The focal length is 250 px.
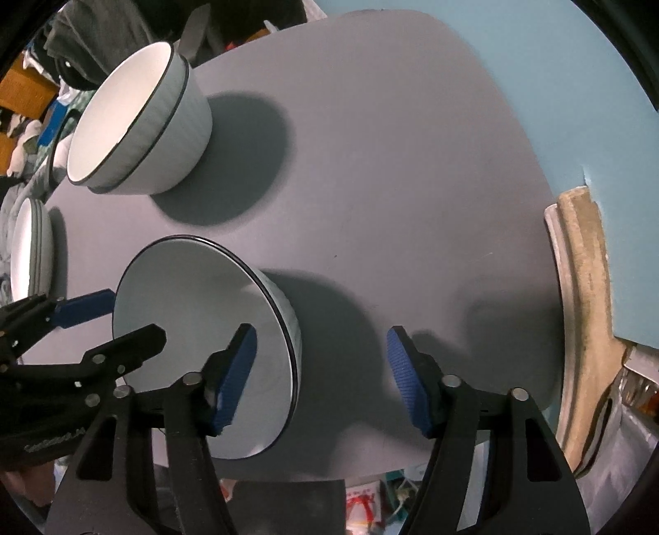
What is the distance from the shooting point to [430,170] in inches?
5.31

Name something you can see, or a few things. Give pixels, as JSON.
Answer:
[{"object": "blue wall", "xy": [556, 62]}, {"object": "beige board", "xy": [585, 296]}]

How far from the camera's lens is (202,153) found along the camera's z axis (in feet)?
0.506

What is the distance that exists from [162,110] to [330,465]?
0.243m

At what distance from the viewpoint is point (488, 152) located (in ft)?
0.420

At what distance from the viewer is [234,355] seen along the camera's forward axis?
86mm

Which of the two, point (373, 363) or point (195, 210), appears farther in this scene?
point (195, 210)

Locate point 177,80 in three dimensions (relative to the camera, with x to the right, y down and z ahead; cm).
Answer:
(-7.8, -10.2, 9.5)

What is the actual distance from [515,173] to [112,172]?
0.246m

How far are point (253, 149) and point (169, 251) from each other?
3.54 inches

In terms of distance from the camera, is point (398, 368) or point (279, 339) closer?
point (398, 368)

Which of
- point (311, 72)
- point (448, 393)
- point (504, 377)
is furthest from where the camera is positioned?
point (311, 72)

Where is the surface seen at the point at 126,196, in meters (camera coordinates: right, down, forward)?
(-0.173, -0.062, 0.173)

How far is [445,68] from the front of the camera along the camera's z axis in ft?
0.436

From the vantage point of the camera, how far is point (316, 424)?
14.1cm

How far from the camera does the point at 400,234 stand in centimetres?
13.7

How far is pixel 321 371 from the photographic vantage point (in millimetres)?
141

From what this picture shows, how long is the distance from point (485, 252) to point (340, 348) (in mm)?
103
